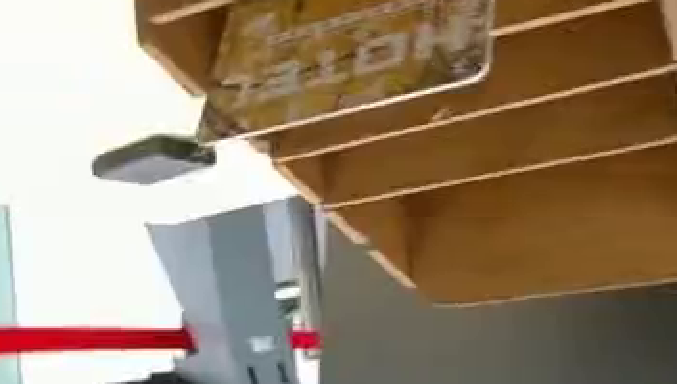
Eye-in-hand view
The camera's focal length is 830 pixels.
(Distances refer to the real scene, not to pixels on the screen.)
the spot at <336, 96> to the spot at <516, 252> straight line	137 millimetres.
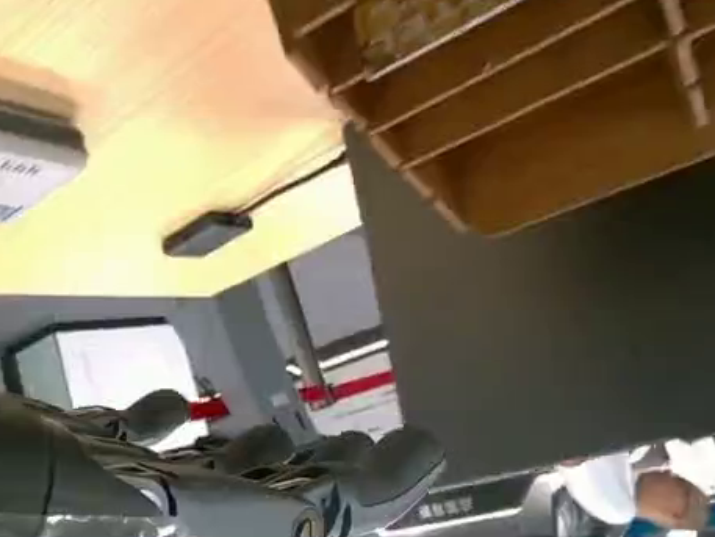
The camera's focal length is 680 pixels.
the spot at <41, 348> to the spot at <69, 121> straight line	3628 millimetres.
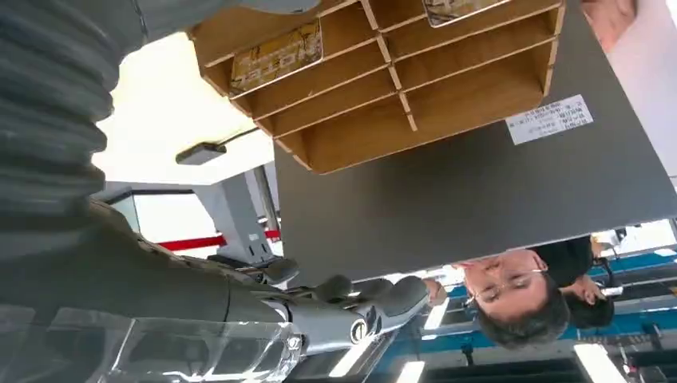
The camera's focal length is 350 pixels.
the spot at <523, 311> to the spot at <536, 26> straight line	705 millimetres.
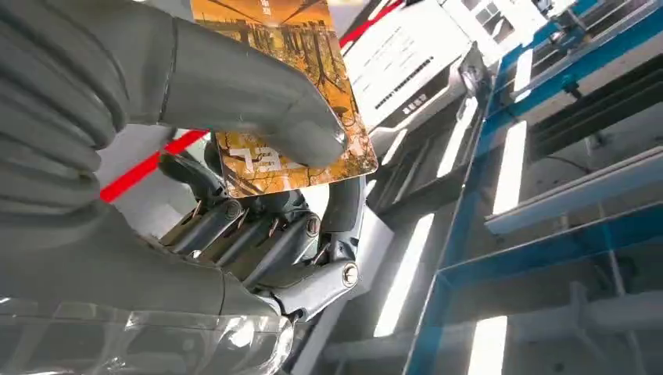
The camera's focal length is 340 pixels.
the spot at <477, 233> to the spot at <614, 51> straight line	2417 millimetres.
